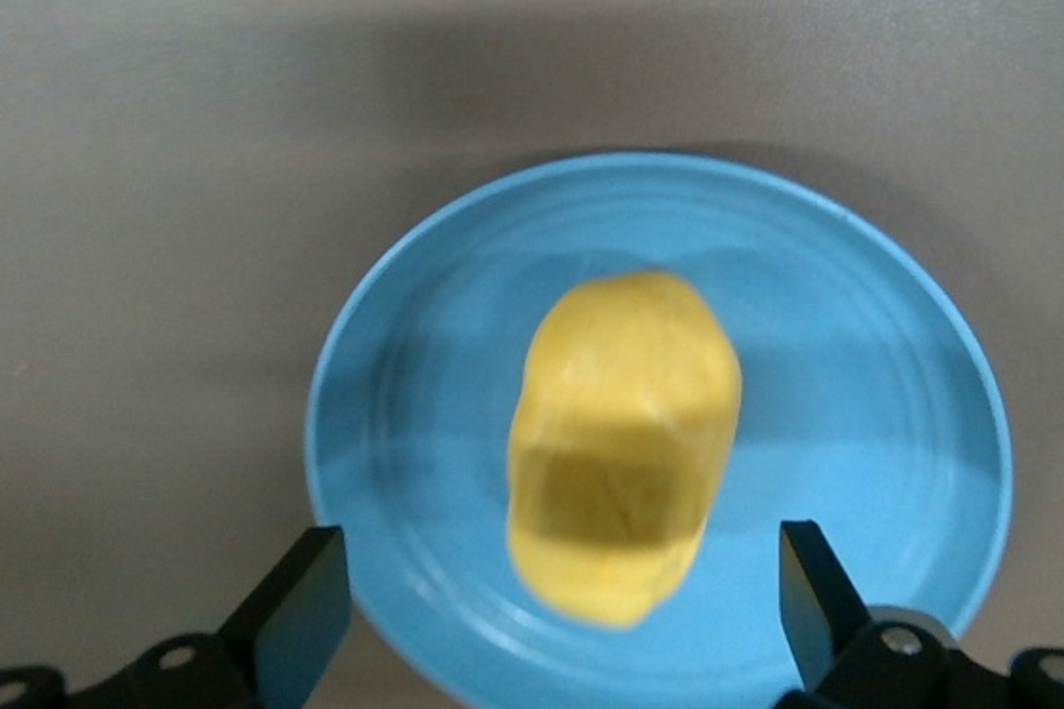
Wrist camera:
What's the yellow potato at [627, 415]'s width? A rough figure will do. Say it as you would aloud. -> five centimetres
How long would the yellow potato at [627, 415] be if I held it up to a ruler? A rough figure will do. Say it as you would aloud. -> nine centimetres
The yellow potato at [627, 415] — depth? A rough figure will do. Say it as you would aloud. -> seventeen centimetres
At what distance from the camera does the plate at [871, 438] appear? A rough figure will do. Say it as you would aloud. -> twenty-one centimetres
